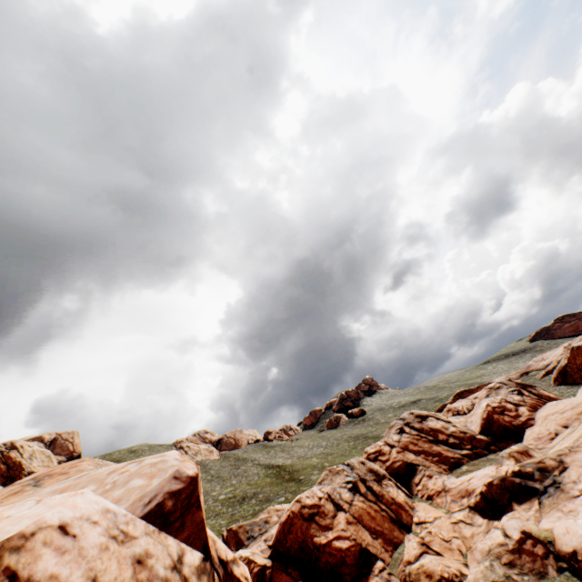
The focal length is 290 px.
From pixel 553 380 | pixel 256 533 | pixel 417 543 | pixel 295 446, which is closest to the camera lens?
pixel 417 543

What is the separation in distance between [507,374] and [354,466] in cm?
5829

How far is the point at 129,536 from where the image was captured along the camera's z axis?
7102 mm

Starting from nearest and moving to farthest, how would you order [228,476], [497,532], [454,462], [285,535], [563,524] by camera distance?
1. [563,524]
2. [497,532]
3. [285,535]
4. [454,462]
5. [228,476]

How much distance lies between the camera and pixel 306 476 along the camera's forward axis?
2004 inches

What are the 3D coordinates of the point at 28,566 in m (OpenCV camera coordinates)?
(-4.60, 4.83, 5.10)

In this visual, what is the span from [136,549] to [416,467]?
126ft

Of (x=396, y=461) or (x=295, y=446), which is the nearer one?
(x=396, y=461)

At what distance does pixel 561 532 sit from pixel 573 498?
12.2ft

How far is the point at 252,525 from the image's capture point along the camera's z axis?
111 feet

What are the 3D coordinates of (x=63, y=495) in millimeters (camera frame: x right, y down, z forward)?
(-5703, 5111, 7285)

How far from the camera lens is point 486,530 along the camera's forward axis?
22391 millimetres

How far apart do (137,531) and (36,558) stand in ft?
8.59

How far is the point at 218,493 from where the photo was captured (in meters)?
53.7

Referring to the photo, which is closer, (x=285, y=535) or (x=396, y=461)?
(x=285, y=535)

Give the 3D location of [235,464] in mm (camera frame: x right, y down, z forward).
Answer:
(-12880, 40556, 68125)

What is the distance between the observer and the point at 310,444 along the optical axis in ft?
244

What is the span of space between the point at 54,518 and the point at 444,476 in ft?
125

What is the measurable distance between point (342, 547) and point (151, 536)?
75.7ft

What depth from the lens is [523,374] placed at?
210 feet

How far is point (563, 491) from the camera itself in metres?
21.6

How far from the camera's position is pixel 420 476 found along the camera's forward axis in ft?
113

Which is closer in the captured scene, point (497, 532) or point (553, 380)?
point (497, 532)
